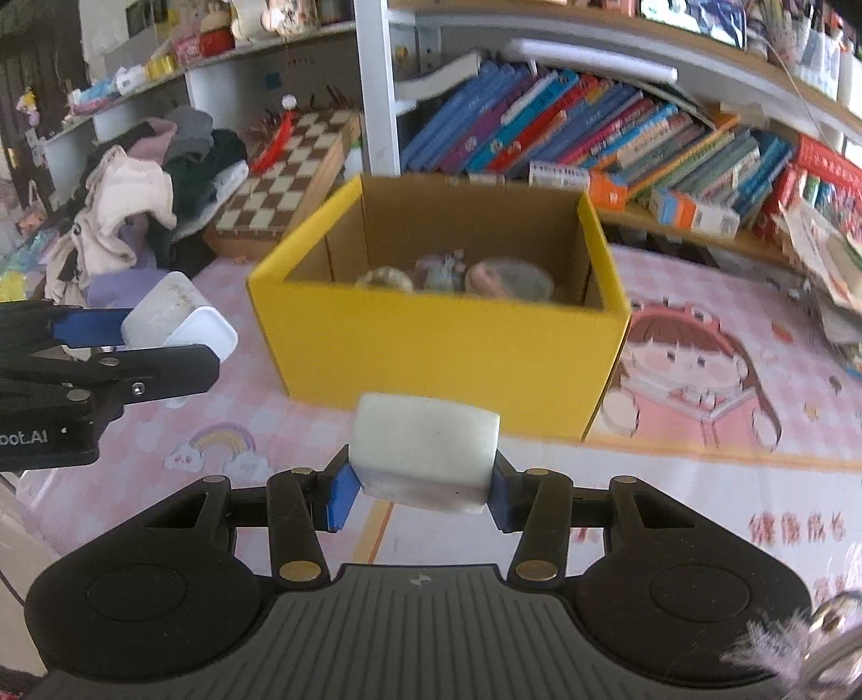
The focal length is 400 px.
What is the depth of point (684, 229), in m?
0.469
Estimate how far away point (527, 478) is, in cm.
9.7
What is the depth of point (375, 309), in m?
0.234
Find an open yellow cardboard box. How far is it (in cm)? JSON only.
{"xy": [446, 345], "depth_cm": 24.1}
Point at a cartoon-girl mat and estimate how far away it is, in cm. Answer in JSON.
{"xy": [694, 377], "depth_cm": 31.8}
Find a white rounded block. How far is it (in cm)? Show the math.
Location: (425, 444)
Endpoints: (349, 439), (492, 465)
Size in the image = √((492 − 349)² + (465 − 439)²) = 145 px
Actual size ≈ 4.5 cm
Distance = focal length × actual size / size in the image = 400 × 4.5 / 145 = 12.4 cm
